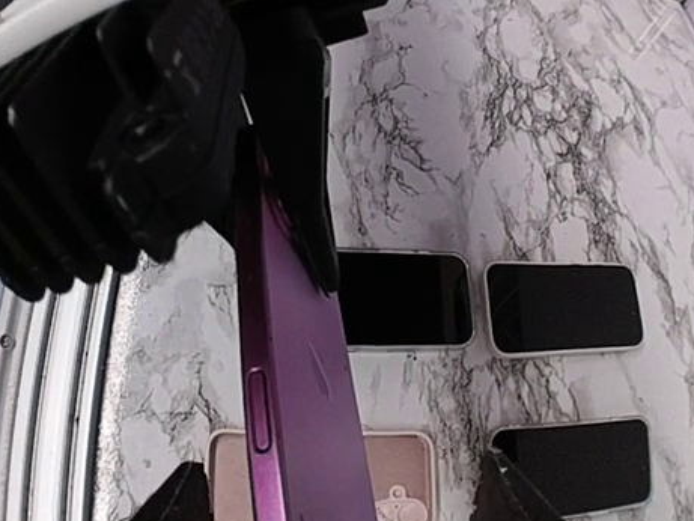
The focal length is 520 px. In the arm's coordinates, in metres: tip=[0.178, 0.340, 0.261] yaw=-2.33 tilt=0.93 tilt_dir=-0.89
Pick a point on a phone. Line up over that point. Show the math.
Phone: pixel (586, 466)
Going straight down, the gripper lands at: (334, 486)
Error right in the picture: about 0.228 m
Error up in the picture: about -0.010 m, after correcting for the viewing angle (in raw pixels, the point is above the landing spot)
Picture right, in the arm's axes = (cos(yaw), sin(yaw)) = (cos(-2.33), sin(-2.33)) = (-0.688, -0.725)
Picture up, in the arm's axes = (-sin(yaw), cos(yaw)) = (0.725, -0.688)
Move = error right * picture right + error up * picture up = 0.228 * (-0.688, -0.725) + (-0.010) * (0.725, -0.688) = (-0.164, -0.158) m
Target = tip + move = (0.178, 0.340) + (-0.164, -0.158) = (0.014, 0.182) m
Distance to move = sqrt((-0.164)^2 + (-0.158)^2) = 0.228 m
Lined up before the move (within 0.02 m)? 0.228 >= 0.02, so no
